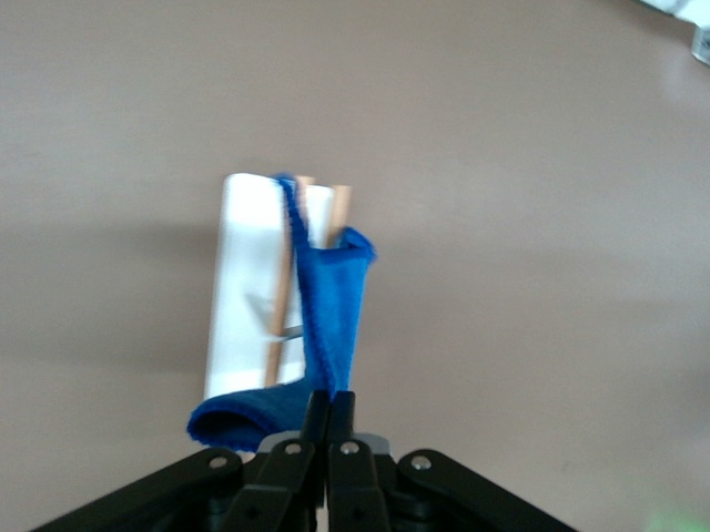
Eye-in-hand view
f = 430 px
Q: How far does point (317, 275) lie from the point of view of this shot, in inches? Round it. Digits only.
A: 7
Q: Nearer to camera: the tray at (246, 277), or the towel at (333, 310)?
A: towel
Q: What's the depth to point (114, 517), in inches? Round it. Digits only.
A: 4
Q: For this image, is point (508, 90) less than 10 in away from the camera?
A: no
